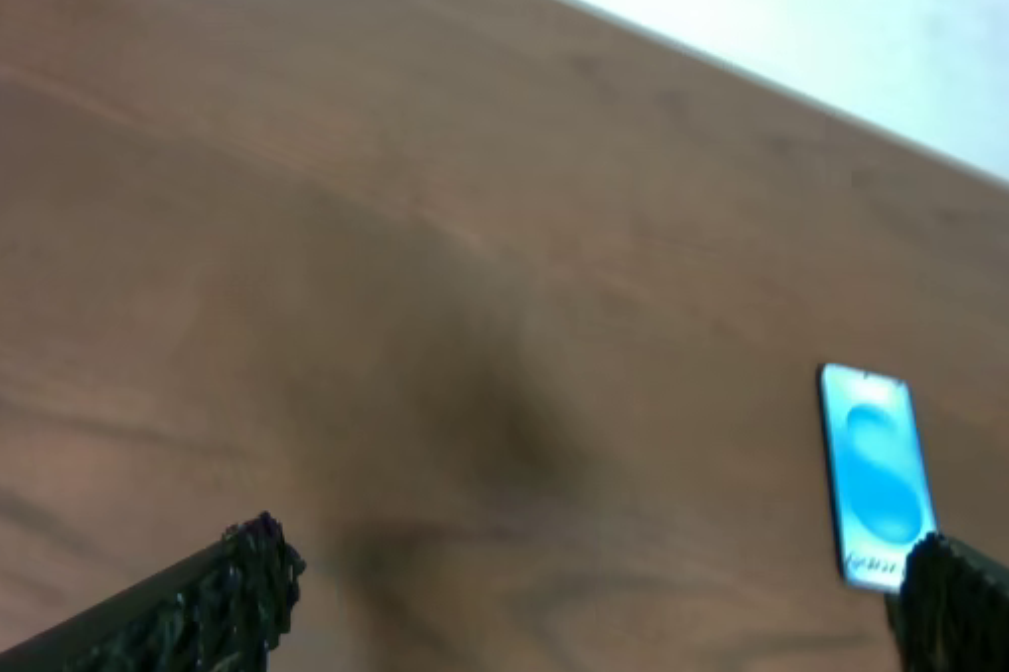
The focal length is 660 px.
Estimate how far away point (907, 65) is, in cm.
64.4
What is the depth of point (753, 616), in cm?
37.2
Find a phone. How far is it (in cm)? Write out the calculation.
Pixel: (882, 507)
Opposite edges: (866, 371), (893, 592)
Apparent size = sqrt((893 - 866)^2 + (592 - 371)^2) = 223 px
True size: about 15.8 cm
Distance = focal length * true size / apparent size = 660 * 15.8 / 223 = 46.8 cm
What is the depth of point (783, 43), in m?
0.65
